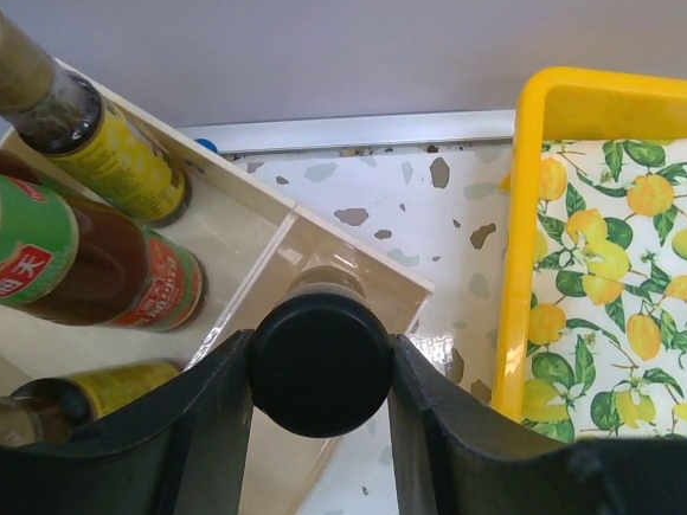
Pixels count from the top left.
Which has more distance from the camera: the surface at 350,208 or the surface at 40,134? the surface at 350,208
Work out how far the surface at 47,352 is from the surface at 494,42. approximately 31.2 cm
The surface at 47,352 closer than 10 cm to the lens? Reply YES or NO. NO
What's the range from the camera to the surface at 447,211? approximately 28.6 cm
